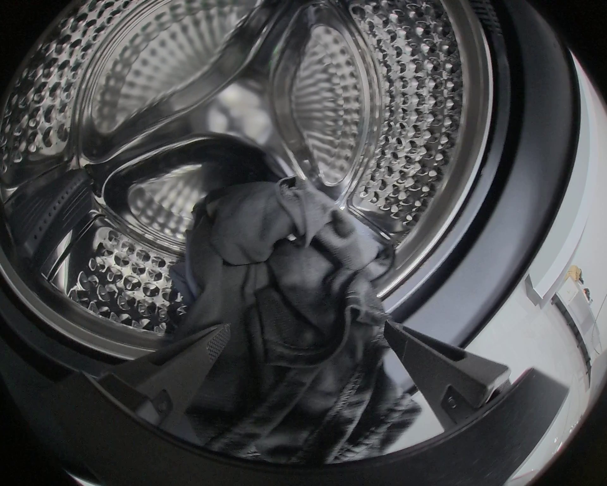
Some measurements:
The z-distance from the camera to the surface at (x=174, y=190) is 20.6 cm.
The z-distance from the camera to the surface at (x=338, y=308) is 10.5 cm.
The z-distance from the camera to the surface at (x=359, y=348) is 9.7 cm.
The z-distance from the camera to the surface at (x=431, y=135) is 17.7 cm.
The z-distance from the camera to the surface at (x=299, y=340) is 9.8 cm.
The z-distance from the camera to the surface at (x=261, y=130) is 19.6 cm.
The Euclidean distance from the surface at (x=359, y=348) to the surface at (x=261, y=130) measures 26.6 cm.
